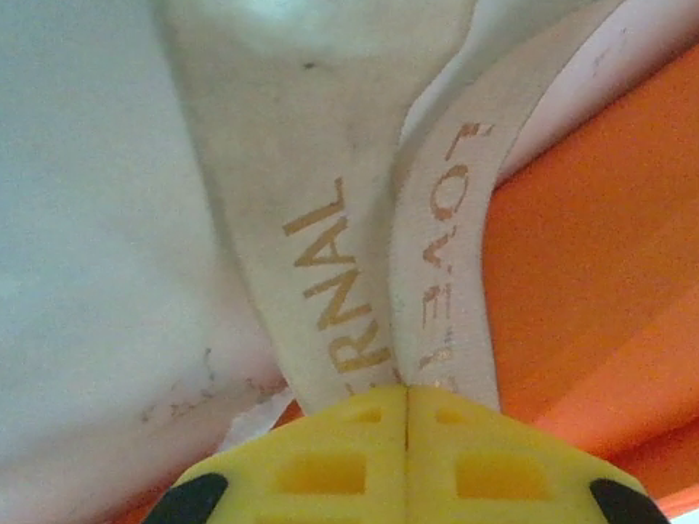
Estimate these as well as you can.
Operator: How far do I need to slide sideways to line up with the cream ribbon at pixel x=441, y=257 (metres)?
Robot: right by 0.005
Operator: Along the gripper's pointing direction, would the cream ribbon at pixel x=441, y=257 lie beyond a 0.017 m advance? Return a boolean.
Robot: False
